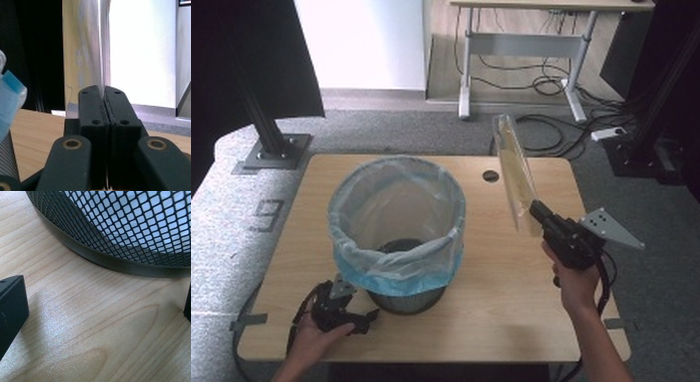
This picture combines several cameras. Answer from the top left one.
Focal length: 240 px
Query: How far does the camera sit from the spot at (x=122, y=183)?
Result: The camera is 8 centimetres from the spot at (x=122, y=183).
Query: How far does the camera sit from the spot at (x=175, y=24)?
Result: The camera is 161 centimetres from the spot at (x=175, y=24).
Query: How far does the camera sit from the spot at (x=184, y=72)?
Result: The camera is 200 centimetres from the spot at (x=184, y=72).
